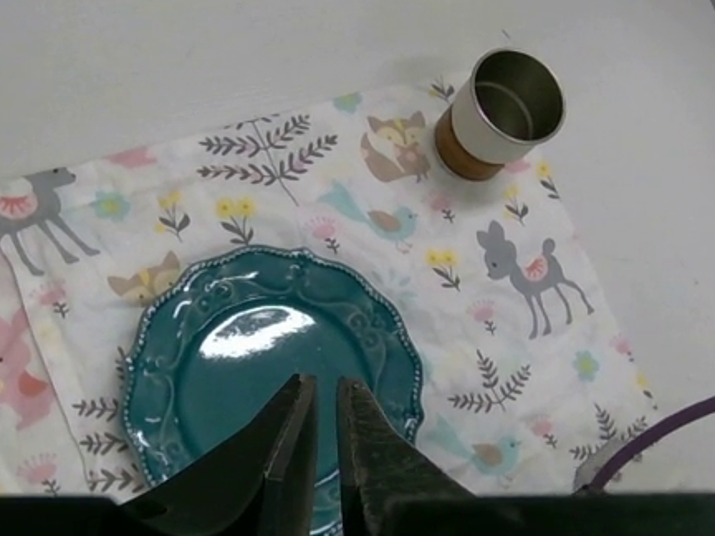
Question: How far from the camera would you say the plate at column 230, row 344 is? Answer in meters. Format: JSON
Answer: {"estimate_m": 0.441}

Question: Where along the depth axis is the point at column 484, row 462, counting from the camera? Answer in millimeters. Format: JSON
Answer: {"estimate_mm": 475}

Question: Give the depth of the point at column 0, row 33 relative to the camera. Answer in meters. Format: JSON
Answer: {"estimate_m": 0.464}

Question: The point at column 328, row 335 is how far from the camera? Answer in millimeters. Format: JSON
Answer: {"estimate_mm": 463}

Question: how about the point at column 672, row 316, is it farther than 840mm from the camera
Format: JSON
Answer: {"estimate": false}

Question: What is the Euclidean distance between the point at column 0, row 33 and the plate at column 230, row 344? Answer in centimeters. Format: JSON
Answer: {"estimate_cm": 27.5}

